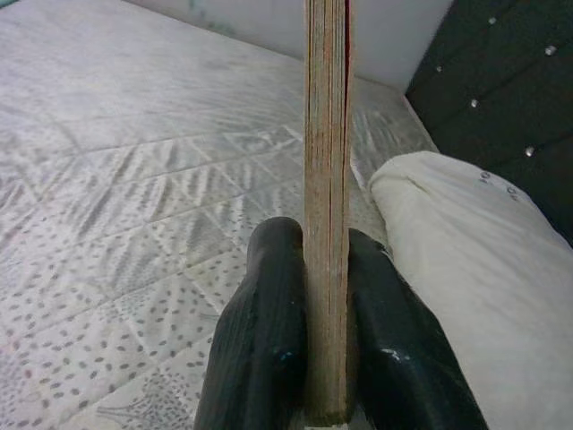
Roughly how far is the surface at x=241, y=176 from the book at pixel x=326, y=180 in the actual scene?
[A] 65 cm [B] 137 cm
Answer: [A] 65 cm
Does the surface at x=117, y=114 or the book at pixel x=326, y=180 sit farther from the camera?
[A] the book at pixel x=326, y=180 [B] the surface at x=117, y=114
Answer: [B] the surface at x=117, y=114
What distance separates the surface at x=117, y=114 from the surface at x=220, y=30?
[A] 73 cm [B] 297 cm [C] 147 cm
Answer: [A] 73 cm
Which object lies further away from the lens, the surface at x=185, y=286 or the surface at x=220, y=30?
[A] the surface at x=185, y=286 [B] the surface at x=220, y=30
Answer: [B] the surface at x=220, y=30
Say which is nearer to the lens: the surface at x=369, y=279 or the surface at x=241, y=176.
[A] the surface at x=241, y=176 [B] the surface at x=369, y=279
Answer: [B] the surface at x=369, y=279
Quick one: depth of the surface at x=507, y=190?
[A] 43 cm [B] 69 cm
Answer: [B] 69 cm
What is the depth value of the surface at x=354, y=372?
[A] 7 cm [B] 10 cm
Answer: [A] 7 cm
